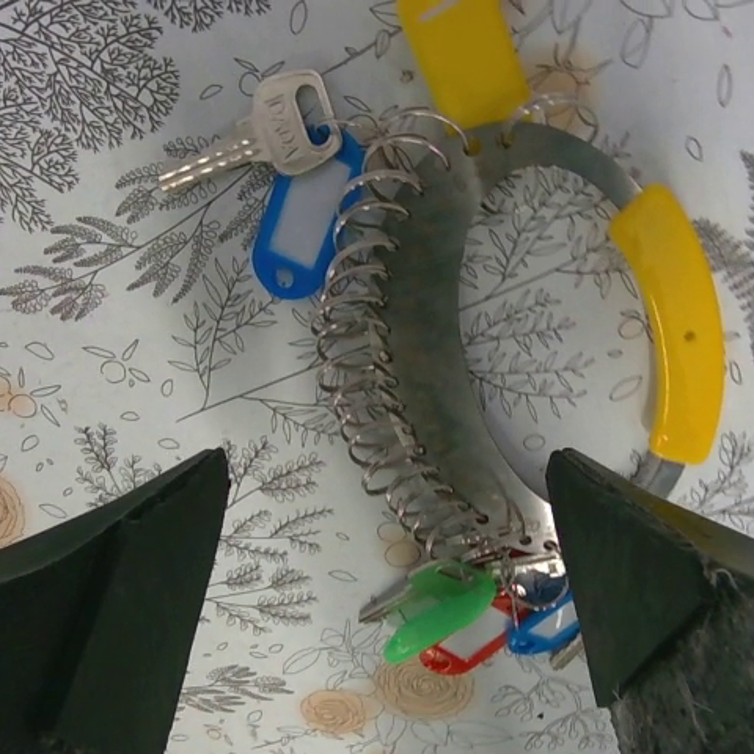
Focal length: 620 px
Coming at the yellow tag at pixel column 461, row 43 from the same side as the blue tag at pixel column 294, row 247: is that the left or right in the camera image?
Left
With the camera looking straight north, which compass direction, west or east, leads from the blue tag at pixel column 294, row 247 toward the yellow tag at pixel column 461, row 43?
East
